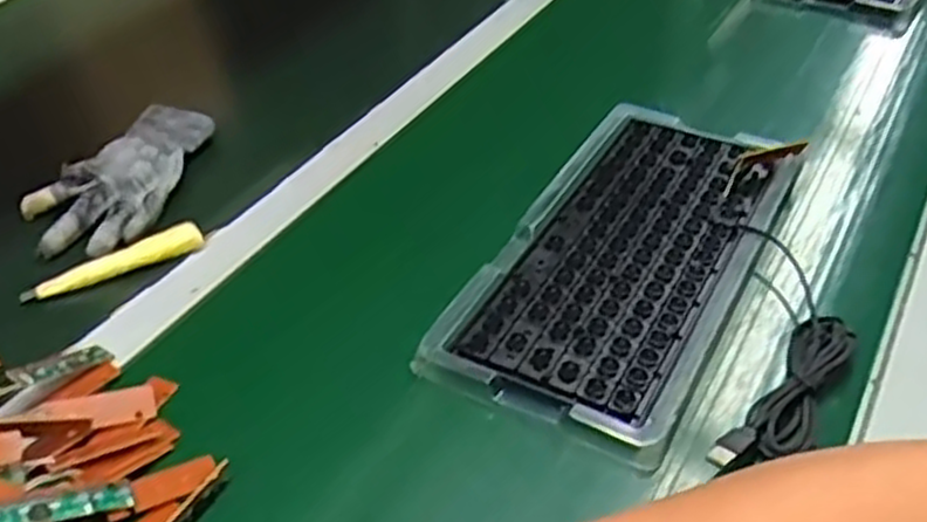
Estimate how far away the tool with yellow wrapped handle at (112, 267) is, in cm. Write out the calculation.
Opposite edges: (19, 295), (202, 233)
Physical size ≈ 13.3 cm
Size in pixels = √((202 - 19)² + (295 - 233)²) = 193 px
Focal length ≈ 880 px
Depth = focal length × physical size / size in pixels = 880 × 13.3 / 193 = 60.6 cm
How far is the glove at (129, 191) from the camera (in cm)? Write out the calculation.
Opposite edges: (37, 247), (215, 125)
Physical size ≈ 16.7 cm
Size in pixels = √((215 - 37)² + (247 - 125)²) = 216 px
Depth = focal length × physical size / size in pixels = 880 × 16.7 / 216 = 68.0 cm
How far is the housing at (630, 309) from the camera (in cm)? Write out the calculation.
Opposite edges: (676, 116), (533, 415)
Physical size ≈ 22.7 cm
Size in pixels = √((676 - 533)² + (415 - 116)²) = 331 px
Depth = focal length × physical size / size in pixels = 880 × 22.7 / 331 = 60.4 cm
